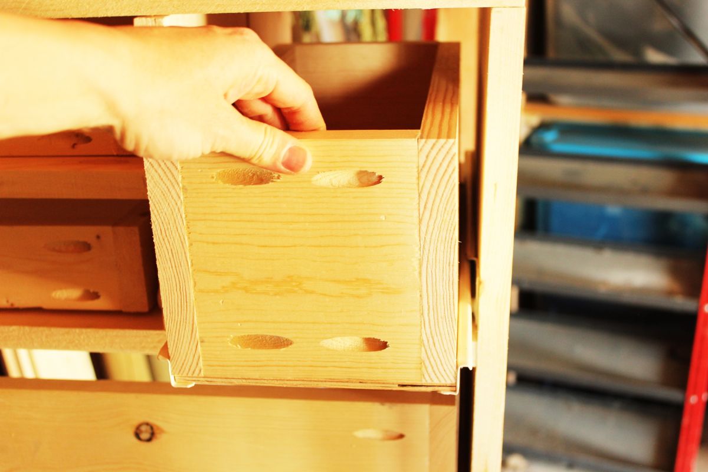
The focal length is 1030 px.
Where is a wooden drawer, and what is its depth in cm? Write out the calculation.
Pixel: (324, 236)
Endpoints: (219, 380), (457, 46)
Span in the image = sqrt((457 - 219)^2 + (380 - 46)^2) = 410 px
Actual span: about 21.5 cm
Distance = focal length * actual span / span in the image = 1030 * 21.5 / 410 = 54.0 cm
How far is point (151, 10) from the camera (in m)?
0.525
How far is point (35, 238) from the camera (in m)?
0.657
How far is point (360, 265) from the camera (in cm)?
53.4
